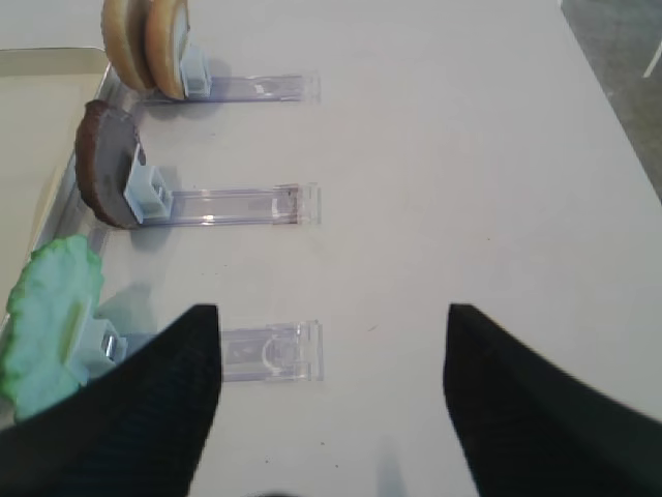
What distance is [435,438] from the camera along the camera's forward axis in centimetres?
29.9

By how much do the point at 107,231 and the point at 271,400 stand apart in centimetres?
19.4

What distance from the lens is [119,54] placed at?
0.416 meters

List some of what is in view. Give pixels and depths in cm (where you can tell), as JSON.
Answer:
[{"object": "clear plastic rack", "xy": [264, 353]}, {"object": "ruffled green lettuce", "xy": [47, 322], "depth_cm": 26.4}]

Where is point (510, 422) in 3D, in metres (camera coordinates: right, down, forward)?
(0.029, 0.031, 0.084)

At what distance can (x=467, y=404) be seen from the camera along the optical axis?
0.106m

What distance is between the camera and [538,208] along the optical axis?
401 mm

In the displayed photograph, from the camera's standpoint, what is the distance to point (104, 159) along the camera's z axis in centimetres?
33.9

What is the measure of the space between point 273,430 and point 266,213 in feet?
0.549

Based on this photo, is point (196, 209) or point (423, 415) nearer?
point (423, 415)

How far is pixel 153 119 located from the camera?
1.564 ft

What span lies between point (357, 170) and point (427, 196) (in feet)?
0.210

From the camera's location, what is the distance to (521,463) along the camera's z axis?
7.9 centimetres

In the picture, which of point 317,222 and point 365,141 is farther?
point 365,141

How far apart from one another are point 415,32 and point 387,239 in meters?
0.281

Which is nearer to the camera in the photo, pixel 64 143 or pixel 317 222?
pixel 317 222

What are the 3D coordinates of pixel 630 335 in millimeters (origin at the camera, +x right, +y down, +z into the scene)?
(195, 68, 335)

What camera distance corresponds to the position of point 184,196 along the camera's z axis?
417 mm
